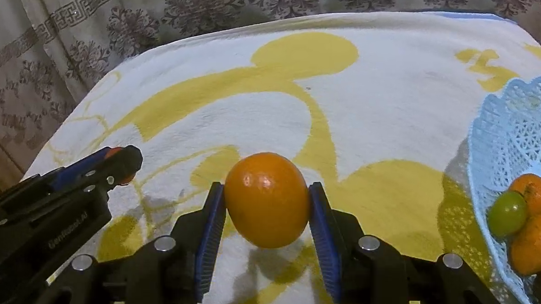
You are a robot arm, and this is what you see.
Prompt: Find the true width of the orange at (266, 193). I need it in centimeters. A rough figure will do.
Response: Somewhere near 3 centimeters.

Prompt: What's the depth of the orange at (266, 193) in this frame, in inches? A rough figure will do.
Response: Its depth is about 4 inches.

